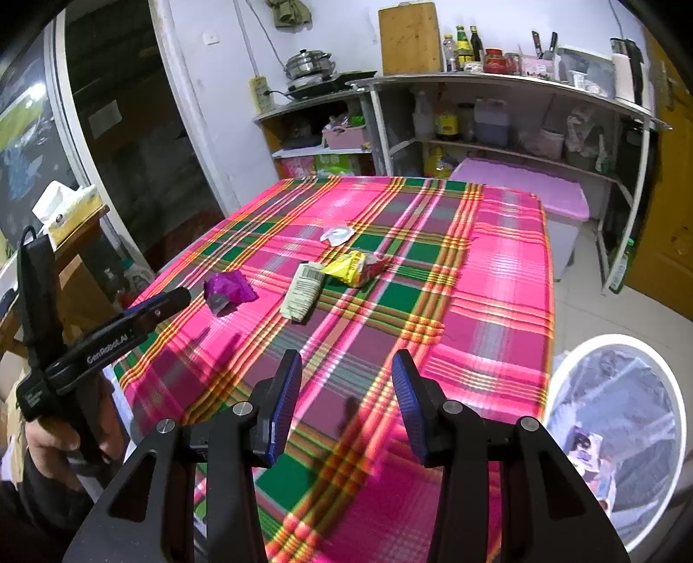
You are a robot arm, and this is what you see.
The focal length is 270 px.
Q: distance camera the purple wrapper at x=228, y=291
(Unit: mm)
A: around 289 millimetres
Q: Where in the image can you see a desk?
A: x=497, y=277
